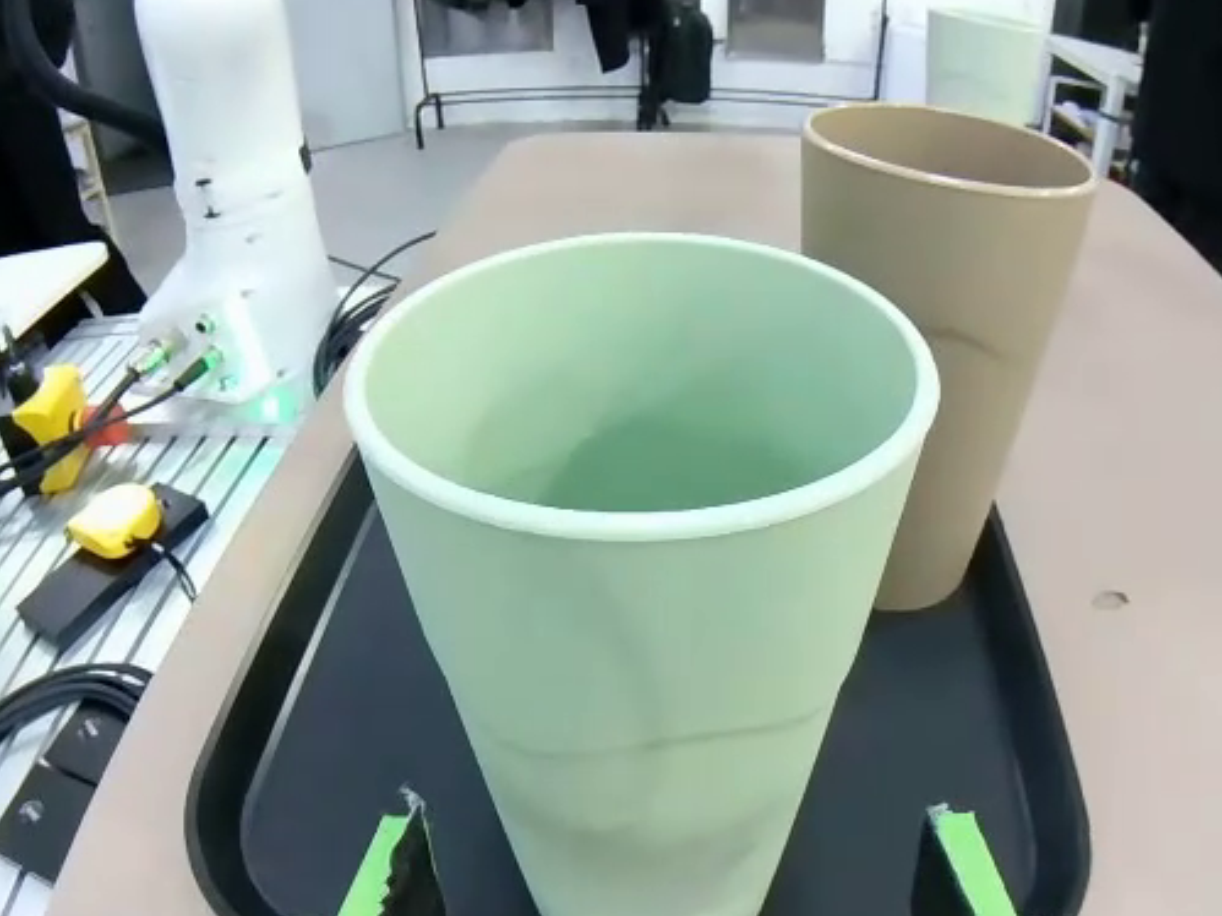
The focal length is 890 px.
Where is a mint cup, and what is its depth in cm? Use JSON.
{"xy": [637, 446], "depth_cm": 18.0}
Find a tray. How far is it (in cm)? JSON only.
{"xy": [948, 711], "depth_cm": 27.5}
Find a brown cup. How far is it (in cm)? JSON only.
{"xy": [948, 209], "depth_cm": 19.5}
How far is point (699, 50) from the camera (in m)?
3.206
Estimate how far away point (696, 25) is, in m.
3.121
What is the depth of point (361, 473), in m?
0.356
